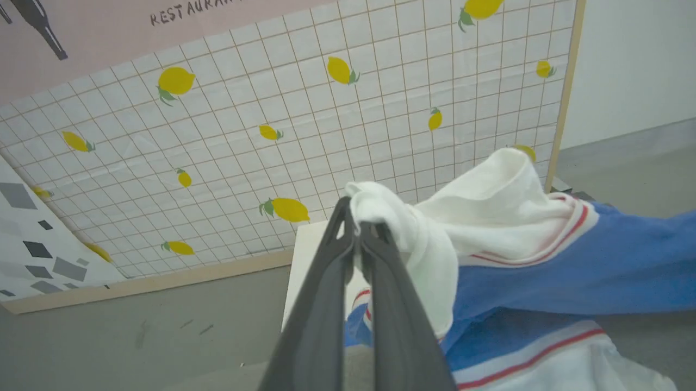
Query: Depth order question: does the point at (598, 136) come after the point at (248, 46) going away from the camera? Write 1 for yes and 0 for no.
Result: 1
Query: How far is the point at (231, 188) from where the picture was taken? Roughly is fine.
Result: Roughly 0.64 m.
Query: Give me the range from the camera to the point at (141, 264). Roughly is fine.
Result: Roughly 0.77 m.
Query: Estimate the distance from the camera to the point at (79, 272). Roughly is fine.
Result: Roughly 0.77 m.
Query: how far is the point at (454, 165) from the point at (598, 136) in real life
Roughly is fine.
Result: Roughly 0.60 m.
